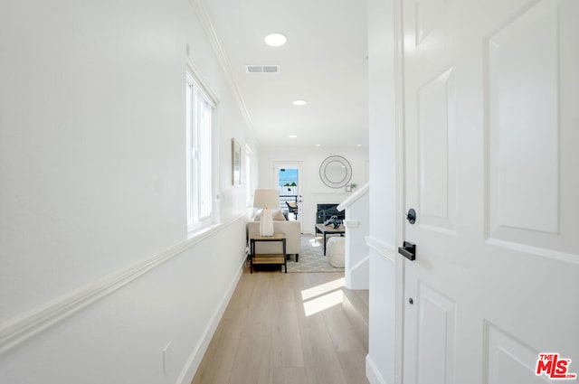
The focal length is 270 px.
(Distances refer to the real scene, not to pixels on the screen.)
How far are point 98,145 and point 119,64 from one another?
34 centimetres

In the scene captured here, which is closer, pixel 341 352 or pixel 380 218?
pixel 380 218

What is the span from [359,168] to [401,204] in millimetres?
6978

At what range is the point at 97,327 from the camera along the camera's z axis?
853mm

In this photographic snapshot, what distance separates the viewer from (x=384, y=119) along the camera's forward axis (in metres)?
1.46

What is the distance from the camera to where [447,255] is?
3.08ft

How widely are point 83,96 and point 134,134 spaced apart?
0.29m

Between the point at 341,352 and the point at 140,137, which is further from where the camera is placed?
the point at 341,352

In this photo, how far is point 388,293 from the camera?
1423 mm

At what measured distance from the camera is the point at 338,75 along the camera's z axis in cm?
305

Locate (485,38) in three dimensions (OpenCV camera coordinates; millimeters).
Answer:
(565, -444, 771)

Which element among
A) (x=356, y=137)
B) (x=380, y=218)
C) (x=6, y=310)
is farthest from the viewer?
(x=356, y=137)

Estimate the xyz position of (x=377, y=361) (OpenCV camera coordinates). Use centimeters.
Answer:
(52, 100, 157)

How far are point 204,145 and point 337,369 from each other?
6.76 feet

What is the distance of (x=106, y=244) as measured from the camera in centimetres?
90

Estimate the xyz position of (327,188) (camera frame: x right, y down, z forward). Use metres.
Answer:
(1.12, -0.11, 7.98)

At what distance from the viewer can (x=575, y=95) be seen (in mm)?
550

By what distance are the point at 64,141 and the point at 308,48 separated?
7.36 feet

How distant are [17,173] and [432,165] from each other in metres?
1.24

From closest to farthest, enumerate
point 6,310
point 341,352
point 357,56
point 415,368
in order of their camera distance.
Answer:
point 6,310
point 415,368
point 341,352
point 357,56

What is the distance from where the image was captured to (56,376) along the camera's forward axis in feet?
2.28

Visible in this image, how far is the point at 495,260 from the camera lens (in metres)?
0.73

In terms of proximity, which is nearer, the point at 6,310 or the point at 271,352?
the point at 6,310
